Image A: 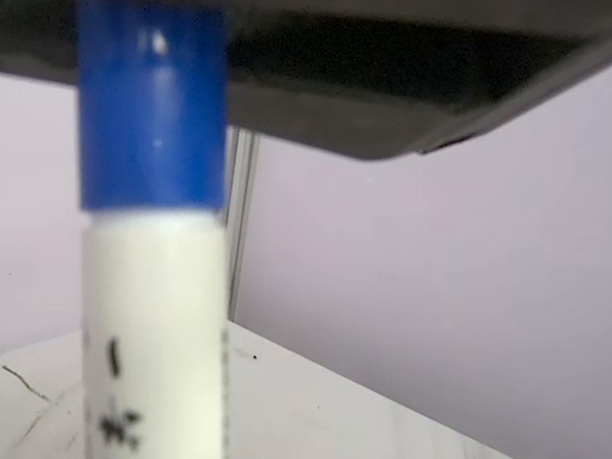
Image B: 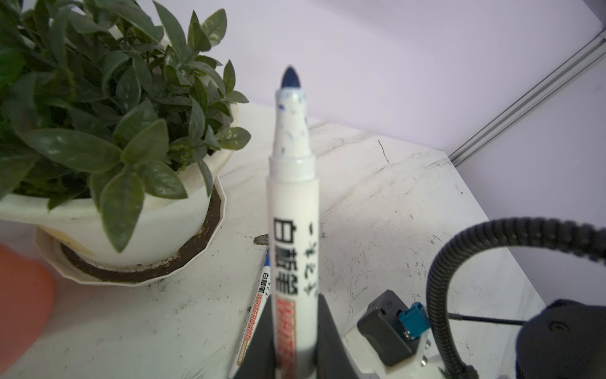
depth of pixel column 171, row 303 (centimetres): 20.7
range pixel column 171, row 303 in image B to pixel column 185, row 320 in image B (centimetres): 2.1
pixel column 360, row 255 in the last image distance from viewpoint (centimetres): 32.3
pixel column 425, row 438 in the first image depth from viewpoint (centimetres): 57.5
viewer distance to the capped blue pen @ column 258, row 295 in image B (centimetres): 22.9
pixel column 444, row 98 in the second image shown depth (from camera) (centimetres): 49.3
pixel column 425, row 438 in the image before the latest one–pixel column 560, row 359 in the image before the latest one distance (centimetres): 14.1
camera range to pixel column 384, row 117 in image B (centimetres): 50.8
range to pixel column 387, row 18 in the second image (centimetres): 34.9
